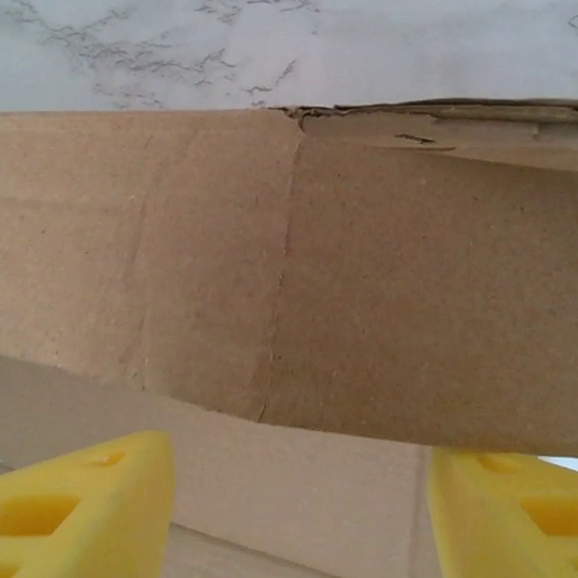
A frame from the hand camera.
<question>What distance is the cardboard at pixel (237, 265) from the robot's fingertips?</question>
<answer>approx. 0.035 metres</answer>
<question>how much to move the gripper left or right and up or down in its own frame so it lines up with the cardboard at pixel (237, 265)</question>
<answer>0.010 metres left / 0.033 metres up</answer>
